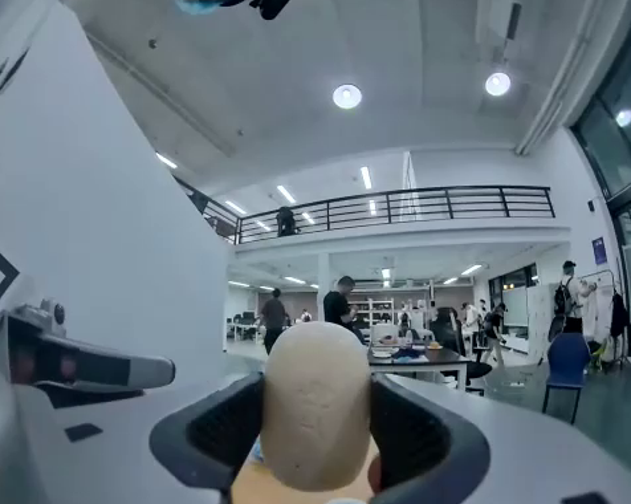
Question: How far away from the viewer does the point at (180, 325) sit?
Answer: 185.7 cm

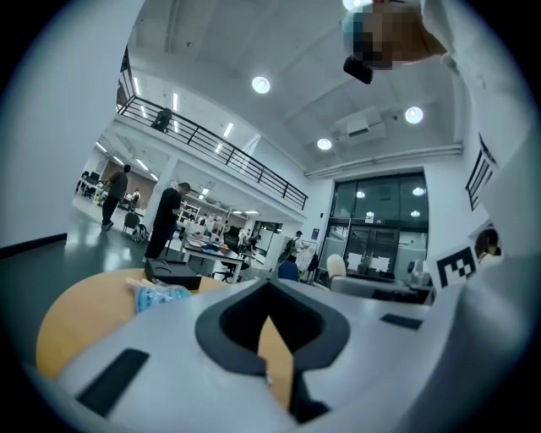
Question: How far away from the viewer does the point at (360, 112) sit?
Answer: 252.7 cm

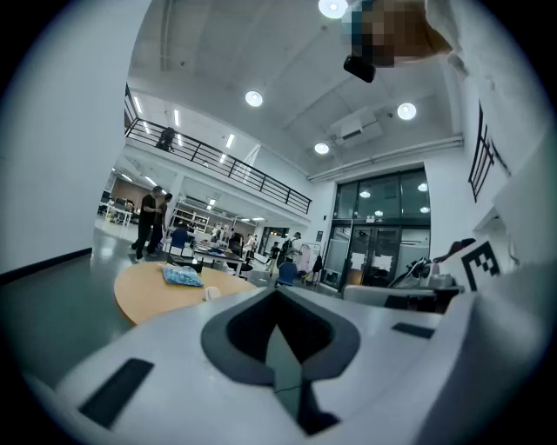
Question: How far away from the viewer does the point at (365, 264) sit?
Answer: 361.9 cm

